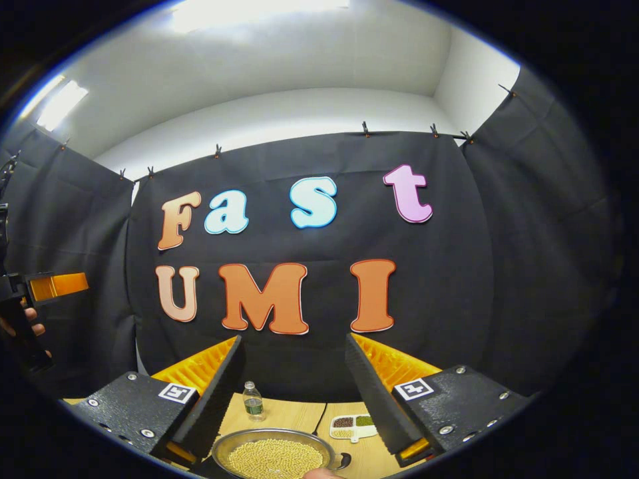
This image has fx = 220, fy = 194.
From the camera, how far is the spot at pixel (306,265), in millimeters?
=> It's 719 mm away.
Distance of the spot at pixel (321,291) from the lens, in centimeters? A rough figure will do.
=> Roughly 70 cm.
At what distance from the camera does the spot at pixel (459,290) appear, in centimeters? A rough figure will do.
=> Looks like 67 cm.
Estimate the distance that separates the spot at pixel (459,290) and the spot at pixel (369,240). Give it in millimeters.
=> My estimate is 430 mm.
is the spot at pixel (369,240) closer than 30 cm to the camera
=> no
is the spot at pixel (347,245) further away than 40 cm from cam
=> yes
